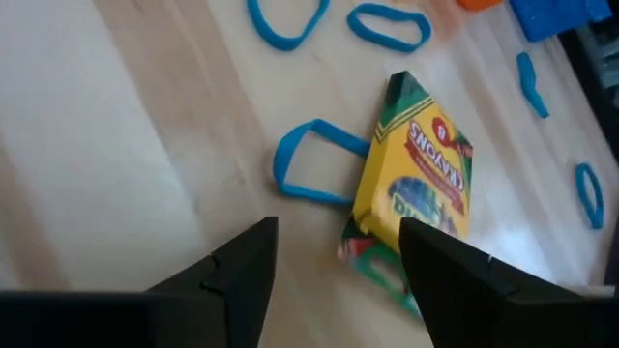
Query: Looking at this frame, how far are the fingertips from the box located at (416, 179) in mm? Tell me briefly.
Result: Around 51 millimetres, I'd say.
